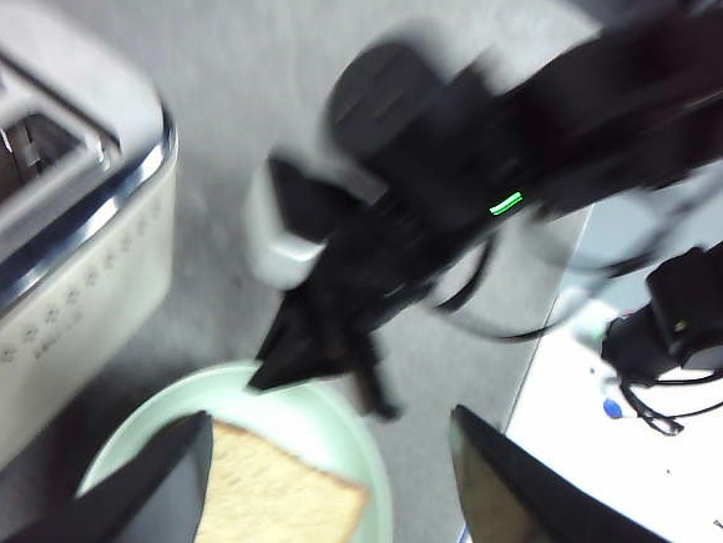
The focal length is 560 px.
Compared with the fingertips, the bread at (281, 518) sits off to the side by 1.2 inches left.
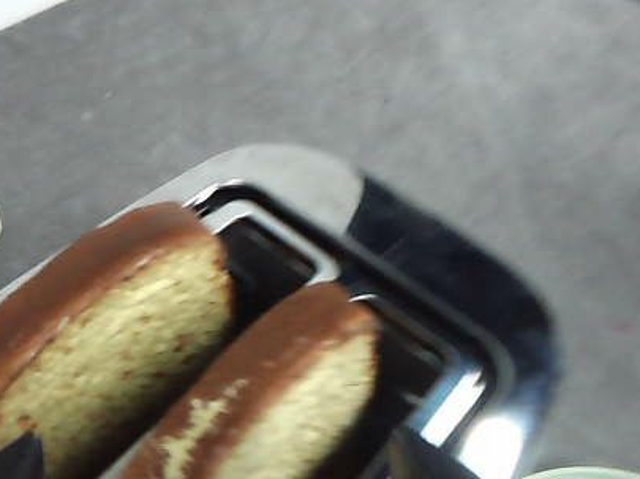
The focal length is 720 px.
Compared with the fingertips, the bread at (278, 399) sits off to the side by 0.5 inches right.
